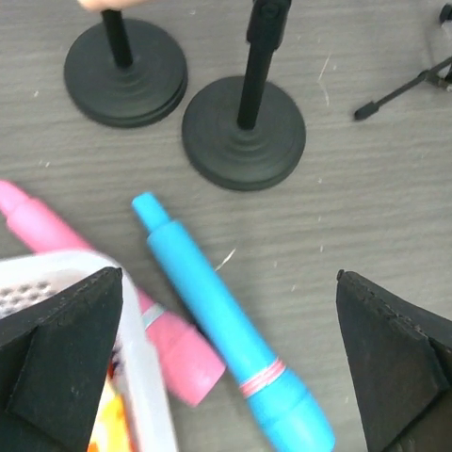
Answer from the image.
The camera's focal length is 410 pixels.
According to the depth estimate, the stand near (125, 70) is 36 cm from the camera.
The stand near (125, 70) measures 11 cm across.
